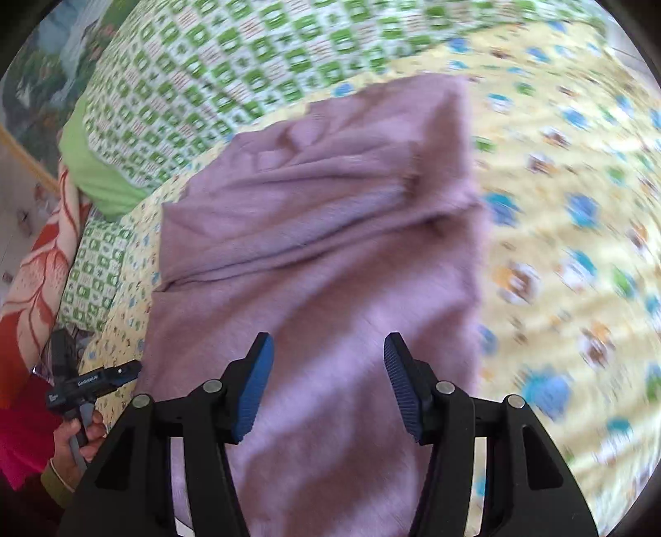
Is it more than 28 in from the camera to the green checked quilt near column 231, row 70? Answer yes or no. no
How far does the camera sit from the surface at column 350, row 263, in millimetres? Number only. 197
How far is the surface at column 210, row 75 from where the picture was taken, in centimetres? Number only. 30.4
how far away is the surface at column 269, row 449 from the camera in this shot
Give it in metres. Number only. 0.154
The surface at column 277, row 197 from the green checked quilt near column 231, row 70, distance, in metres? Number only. 0.278
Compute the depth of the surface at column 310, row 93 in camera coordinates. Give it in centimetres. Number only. 34.9
